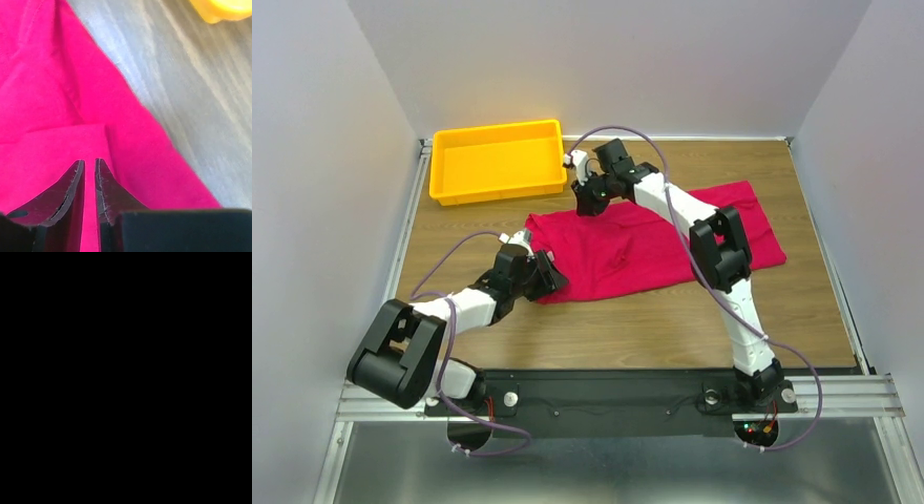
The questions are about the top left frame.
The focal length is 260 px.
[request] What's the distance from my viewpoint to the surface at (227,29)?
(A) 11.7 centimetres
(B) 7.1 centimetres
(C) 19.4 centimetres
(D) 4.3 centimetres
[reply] (C)
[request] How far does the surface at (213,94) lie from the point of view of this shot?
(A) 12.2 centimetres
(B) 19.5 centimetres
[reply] (B)
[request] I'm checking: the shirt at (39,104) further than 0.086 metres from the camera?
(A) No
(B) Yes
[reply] (B)
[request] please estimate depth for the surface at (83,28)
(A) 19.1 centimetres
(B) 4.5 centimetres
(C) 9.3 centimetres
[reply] (A)
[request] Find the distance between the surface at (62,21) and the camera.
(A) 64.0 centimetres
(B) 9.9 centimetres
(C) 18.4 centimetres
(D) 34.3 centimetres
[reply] (C)
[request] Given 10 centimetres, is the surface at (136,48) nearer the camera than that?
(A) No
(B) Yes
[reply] (A)
